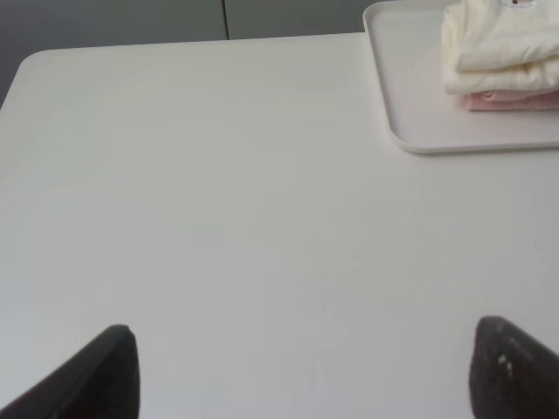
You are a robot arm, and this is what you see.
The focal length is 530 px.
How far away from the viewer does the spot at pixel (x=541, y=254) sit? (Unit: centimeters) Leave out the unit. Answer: 44.9
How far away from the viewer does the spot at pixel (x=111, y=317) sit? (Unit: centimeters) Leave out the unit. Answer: 41.8
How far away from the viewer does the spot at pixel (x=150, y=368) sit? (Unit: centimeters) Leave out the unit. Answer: 39.0
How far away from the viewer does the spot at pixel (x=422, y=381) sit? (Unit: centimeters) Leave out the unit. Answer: 38.1
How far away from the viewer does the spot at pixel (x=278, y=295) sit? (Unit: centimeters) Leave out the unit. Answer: 42.8
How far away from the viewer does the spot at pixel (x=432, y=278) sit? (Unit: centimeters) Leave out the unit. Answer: 43.6
